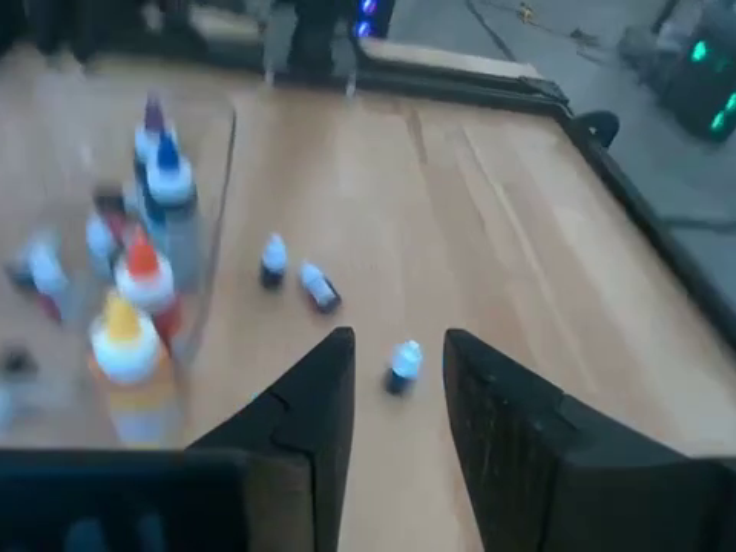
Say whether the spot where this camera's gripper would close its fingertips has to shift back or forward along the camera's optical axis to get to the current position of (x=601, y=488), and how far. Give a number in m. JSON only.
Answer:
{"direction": "back", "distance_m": 0.058}

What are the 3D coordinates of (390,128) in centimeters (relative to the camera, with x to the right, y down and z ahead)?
(2.7, -18.0, 60.8)

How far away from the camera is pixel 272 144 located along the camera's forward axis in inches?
20.88

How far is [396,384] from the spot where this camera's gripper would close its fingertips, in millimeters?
235

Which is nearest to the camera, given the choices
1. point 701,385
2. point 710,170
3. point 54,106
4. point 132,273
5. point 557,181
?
point 132,273

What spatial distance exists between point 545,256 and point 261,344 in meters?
0.292

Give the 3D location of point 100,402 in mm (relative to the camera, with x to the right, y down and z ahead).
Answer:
(-160, 75, 292)

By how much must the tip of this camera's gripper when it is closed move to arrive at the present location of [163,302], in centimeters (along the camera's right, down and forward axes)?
(-11.1, -0.5, 13.9)

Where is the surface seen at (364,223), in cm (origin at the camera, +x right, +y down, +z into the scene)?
(-0.4, -5.0, 46.8)

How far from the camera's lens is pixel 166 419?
252 mm

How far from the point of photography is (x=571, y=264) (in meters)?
0.488

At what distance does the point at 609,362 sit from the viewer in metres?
0.406

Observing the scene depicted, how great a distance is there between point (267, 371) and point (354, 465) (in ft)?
0.276

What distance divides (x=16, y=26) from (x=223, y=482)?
0.737 metres

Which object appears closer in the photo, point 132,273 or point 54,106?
point 132,273

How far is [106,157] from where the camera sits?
0.458 m

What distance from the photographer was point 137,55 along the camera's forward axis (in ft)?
1.998

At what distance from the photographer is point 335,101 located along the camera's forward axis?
629mm

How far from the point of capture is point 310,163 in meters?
0.519

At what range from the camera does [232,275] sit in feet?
1.268

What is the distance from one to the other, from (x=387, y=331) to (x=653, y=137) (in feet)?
10.660

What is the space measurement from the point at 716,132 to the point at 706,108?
0.550ft

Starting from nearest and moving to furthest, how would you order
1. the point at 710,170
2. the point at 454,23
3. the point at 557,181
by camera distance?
the point at 557,181, the point at 710,170, the point at 454,23

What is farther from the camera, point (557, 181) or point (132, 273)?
point (557, 181)

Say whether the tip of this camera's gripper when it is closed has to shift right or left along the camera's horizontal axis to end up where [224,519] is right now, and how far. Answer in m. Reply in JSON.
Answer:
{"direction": "left", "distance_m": 0.018}

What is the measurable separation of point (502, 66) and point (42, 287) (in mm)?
727

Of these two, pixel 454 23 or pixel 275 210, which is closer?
pixel 275 210
